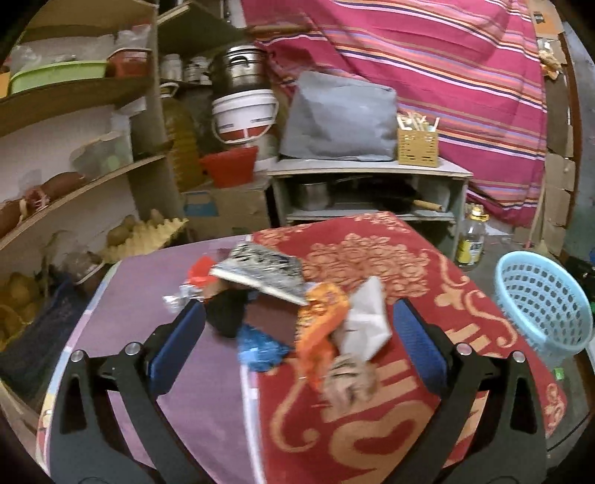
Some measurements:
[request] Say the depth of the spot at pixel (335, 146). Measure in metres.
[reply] 0.82 metres, roughly.
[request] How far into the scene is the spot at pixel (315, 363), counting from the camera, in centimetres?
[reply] Its depth is about 19 centimetres.
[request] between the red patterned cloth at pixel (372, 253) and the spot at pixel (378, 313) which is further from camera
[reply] The red patterned cloth at pixel (372, 253), by depth.
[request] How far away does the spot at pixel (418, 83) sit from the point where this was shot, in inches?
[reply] It's about 31 inches away.
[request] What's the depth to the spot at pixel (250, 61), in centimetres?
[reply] It's 74 centimetres away.
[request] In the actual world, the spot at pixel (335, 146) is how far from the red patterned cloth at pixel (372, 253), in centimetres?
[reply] They're about 58 centimetres apart.
